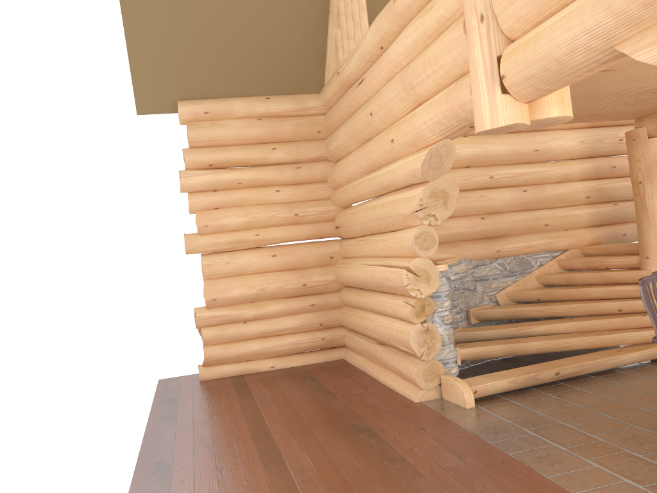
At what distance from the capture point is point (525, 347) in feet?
22.4

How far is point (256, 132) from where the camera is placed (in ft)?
29.7

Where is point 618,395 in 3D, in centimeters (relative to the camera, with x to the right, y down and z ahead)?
(300, 154, 588)

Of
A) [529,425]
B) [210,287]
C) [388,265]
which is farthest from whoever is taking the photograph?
[210,287]

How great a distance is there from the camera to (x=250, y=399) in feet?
24.2

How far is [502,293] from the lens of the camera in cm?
810

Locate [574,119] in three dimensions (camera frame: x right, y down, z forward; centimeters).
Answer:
(293, -151, 678)

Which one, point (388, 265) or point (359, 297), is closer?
point (388, 265)

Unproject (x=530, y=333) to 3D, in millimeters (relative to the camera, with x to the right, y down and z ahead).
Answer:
(2583, 1113, 7285)

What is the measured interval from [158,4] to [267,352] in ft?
17.7

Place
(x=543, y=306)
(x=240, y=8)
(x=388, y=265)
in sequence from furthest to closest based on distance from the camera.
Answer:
(x=240, y=8)
(x=543, y=306)
(x=388, y=265)

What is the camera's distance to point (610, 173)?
28.0 feet

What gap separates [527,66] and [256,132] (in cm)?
581

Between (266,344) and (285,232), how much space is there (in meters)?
1.83

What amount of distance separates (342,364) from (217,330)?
204 centimetres

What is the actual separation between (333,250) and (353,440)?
172 inches

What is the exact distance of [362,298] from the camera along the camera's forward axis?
26.8 ft

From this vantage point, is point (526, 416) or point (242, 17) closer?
point (526, 416)

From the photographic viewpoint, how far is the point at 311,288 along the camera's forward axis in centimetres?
923

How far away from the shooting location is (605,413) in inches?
212

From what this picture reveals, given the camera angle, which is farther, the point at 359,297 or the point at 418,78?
the point at 359,297

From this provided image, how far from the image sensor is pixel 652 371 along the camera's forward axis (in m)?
6.62

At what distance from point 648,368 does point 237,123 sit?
664 centimetres
